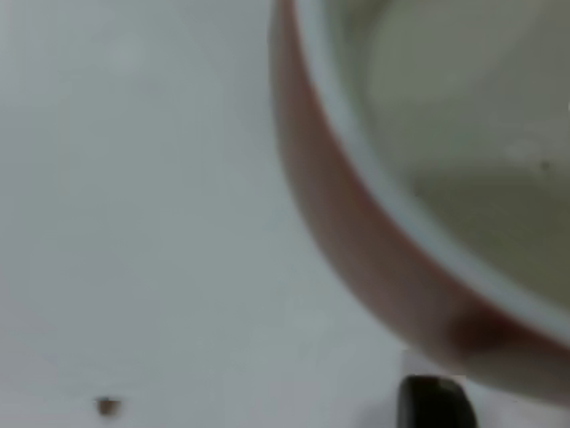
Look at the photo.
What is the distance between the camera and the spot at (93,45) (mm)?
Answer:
Its depth is about 165 mm.
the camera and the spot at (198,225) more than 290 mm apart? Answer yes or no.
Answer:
no
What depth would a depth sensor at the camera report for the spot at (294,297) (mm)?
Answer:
158 mm or so.
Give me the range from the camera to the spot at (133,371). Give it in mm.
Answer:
160 mm, roughly.
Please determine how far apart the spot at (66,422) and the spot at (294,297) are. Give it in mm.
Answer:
Around 43 mm.
